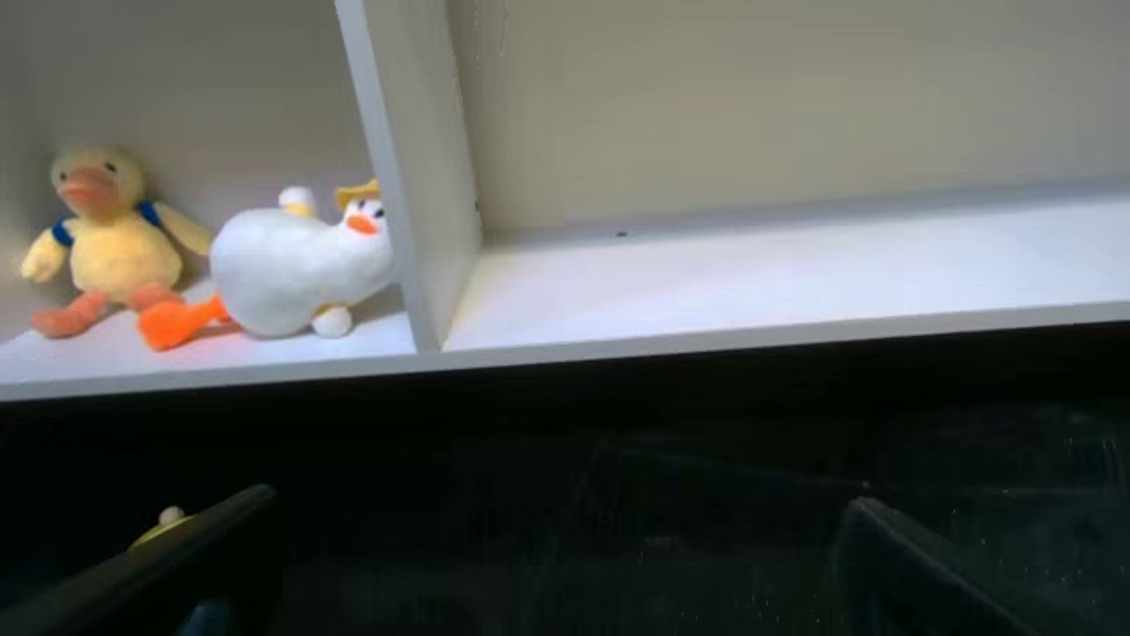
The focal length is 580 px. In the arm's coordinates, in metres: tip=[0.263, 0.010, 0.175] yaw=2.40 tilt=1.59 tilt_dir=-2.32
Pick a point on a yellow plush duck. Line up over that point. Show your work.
Yellow plush duck: at (128, 264)
Going straight down, the gripper lands: below the picture
Gap right in the picture ≈ -0.315 m
Gap up in the picture ≈ 0.298 m
Picture right, in the arm's axes = (cos(yaw), sin(yaw)) = (cos(2.40), sin(2.40)) = (-0.737, 0.675)
Picture up, in the arm's axes = (-sin(yaw), cos(yaw)) = (-0.675, -0.737)
Move = gap right × picture right + gap up × picture up = -0.315 × (-0.737, 0.675) + 0.298 × (-0.675, -0.737) = (0.031, -0.432) m
Target = tip + move = (0.263, 0.010) + (0.031, -0.432) = (0.294, -0.422) m
Distance to move = √(0.031² + (-0.432)²) = 0.433 m
Lined up to begin with (within 0.02 m)? 0.433 ≥ 0.02, so no
